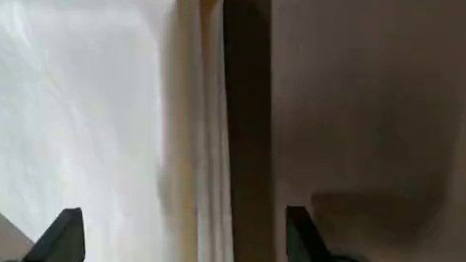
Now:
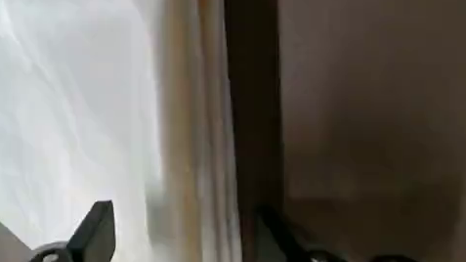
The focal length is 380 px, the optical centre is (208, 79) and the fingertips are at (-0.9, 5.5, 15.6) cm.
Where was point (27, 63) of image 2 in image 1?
[38, 65]
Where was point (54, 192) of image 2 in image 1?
[56, 185]
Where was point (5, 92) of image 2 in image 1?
[13, 91]
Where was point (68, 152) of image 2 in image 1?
[74, 150]
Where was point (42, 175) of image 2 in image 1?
[46, 170]
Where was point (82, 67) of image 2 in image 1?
[91, 72]
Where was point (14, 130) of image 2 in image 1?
[19, 126]
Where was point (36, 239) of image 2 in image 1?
[35, 230]
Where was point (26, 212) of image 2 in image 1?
[27, 204]
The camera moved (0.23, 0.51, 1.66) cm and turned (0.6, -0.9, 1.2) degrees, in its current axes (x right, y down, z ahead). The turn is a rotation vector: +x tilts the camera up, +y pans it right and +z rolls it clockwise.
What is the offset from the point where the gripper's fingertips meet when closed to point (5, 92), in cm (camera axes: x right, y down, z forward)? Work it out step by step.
Same point in image 1: (13, 91)
Lens distortion: small
With the camera's turn undone = (13, 91) rotated by (-0.6, 0.9, -1.2) degrees = (21, 99)
Disparity in x = 21 - 5 = 16 px
Pixels from centre = 21 - 208 = -187 px
Depth = (focal length * move right - pixels from centre * move ahead) / disparity = (380 * 0.23 - (-187) * 1.66) / 16 = (87.4 - (-310.42)) / 16 = 397.82 / 16 = 24.9 cm
Right of the camera ≈ -13.5 cm
Down from the camera ≈ 0.8 cm
From the fingertips = (right, down, depth) - fingertips = (-13.5, 0.8, 24.9) - (-0.9, 5.5, 15.6) = (-12.6, -4.7, 9.3) cm
Would closing now pinch that exact spot? no
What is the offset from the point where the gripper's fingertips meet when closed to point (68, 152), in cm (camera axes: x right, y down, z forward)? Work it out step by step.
Same point in image 1: (74, 150)
Lens distortion: small
With the camera's turn undone = (74, 150) rotated by (-0.6, 0.9, -1.2) degrees = (82, 156)
Disparity in x = 82 - 68 = 14 px
Pixels from centre = 82 - 208 = -126 px
Depth = (focal length * move right - pixels from centre * move ahead) / disparity = (380 * 0.23 - (-126) * 1.66) / 14 = (87.4 - (-209.16)) / 14 = 296.56 / 14 = 21.2 cm
Right of the camera = (x - centre x) * depth / focal length = (68 - 208) * 21.2 / 380 = -7.8 cm
Down from the camera = (y - centre y) * depth / focal length = (152 - 79) * 21.2 / 380 = 4.1 cm
From the fingertips = (right, down, depth) - fingertips = (-7.8, 4.1, 21.2) - (-0.9, 5.5, 15.6) = (-6.9, -1.4, 5.6) cm
Would closing now pinch that exact spot? no
